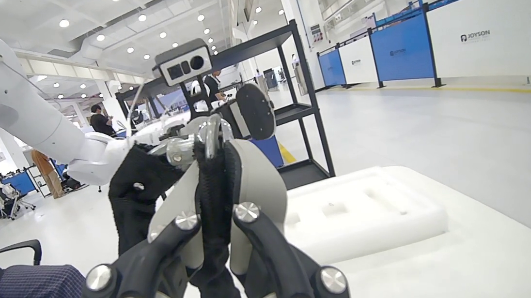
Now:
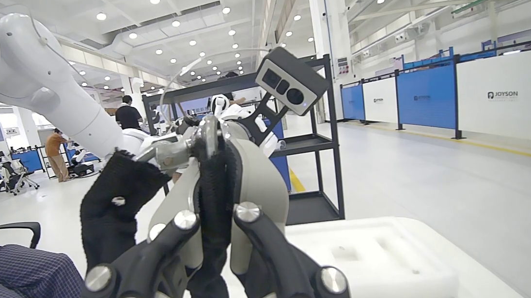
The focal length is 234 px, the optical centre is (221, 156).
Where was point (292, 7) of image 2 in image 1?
out of view
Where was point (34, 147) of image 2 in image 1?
[23, 169]
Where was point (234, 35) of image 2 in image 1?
[203, 20]
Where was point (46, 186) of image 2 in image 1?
[43, 204]
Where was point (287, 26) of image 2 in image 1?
[255, 2]
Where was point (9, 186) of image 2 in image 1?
[5, 212]
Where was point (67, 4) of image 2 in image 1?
[25, 16]
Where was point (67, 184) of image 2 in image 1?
[63, 199]
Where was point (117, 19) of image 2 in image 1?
[80, 23]
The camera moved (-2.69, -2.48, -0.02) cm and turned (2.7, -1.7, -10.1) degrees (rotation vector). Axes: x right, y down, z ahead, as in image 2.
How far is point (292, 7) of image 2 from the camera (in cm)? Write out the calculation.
Same point in image 1: out of view, so can't triangulate
Depth: about 534.5 cm
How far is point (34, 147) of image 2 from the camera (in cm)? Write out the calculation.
Same point in image 1: (23, 169)
Lens distortion: small
Corrected for the turn = (23, 169) rotated by (-2.7, 1.7, 10.1) degrees = (34, 146)
Parallax in y = 146 - 147 = -1 px, too small to triangulate
Depth: about 604.6 cm
